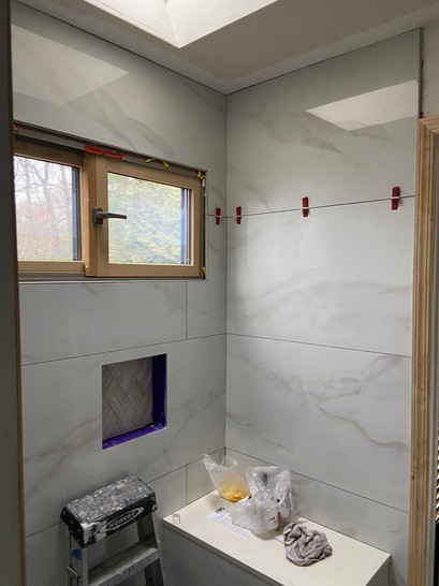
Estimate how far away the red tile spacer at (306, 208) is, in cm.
180.8
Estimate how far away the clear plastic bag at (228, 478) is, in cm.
200.4
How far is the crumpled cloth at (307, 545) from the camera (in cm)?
163.8
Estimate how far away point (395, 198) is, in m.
1.548
